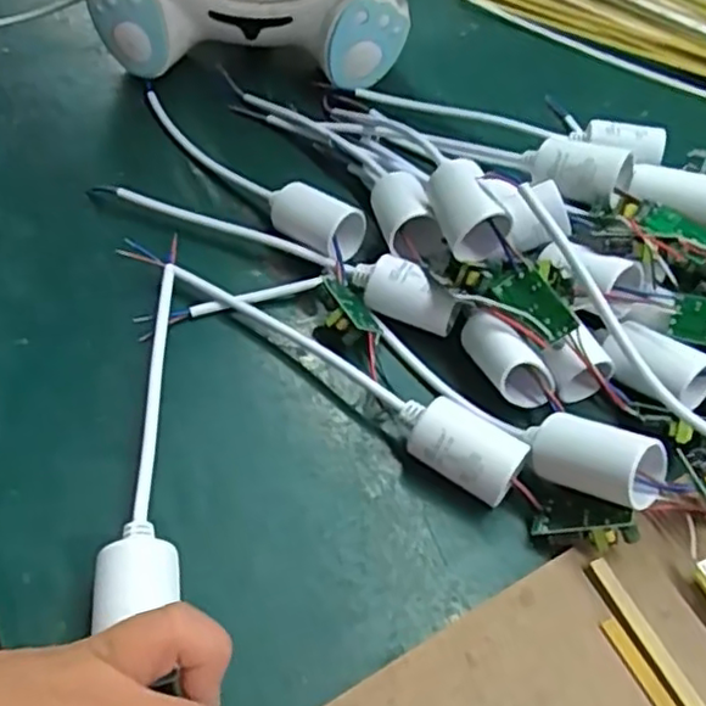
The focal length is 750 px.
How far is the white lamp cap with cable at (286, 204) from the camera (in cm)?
41.3
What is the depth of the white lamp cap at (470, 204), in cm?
34.1
